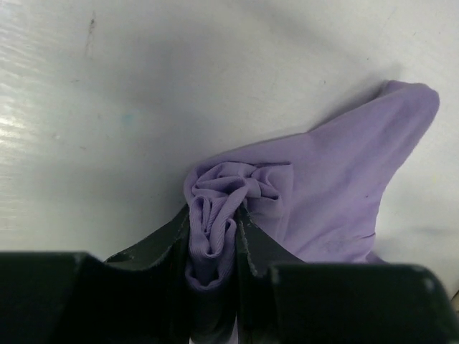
From the tips of the fingers, how far is it to the lavender purple soft-cloth t-shirt @ <311, 186>? I need it in cm. 6.6
